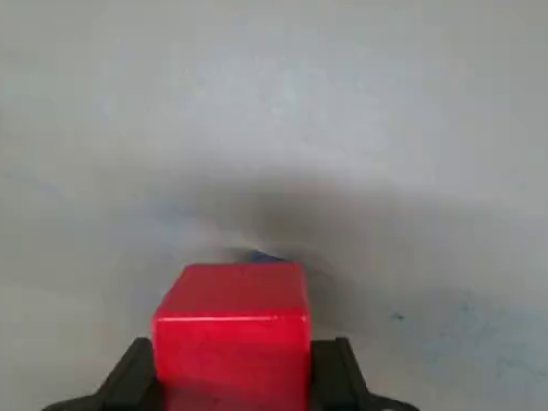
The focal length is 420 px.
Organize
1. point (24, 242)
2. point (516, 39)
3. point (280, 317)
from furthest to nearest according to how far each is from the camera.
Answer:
point (24, 242) → point (516, 39) → point (280, 317)

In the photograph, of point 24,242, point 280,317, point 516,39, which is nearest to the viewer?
point 280,317

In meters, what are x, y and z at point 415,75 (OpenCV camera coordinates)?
(0.079, -0.072, 0.238)

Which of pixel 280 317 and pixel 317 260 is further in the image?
pixel 317 260

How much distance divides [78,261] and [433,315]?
0.22 metres

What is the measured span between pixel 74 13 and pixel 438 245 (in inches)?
9.85

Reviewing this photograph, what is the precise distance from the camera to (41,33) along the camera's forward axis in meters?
0.25

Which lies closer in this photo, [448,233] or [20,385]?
[448,233]

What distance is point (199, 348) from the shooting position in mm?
116

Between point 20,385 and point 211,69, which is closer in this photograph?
point 211,69

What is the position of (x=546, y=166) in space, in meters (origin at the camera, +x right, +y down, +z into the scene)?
(0.154, -0.022, 0.239)

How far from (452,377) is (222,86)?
0.22 m

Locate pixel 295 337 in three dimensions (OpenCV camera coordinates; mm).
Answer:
(6, 37, 116)

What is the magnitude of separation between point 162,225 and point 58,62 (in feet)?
0.37

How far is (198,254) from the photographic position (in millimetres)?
254

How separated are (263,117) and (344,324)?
133 millimetres

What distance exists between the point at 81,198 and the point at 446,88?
222 millimetres

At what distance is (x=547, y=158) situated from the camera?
238 millimetres

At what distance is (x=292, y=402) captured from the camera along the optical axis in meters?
0.12

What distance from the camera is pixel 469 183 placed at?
242 mm

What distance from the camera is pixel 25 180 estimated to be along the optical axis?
255mm

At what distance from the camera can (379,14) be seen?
236 millimetres

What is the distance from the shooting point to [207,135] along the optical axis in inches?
9.71
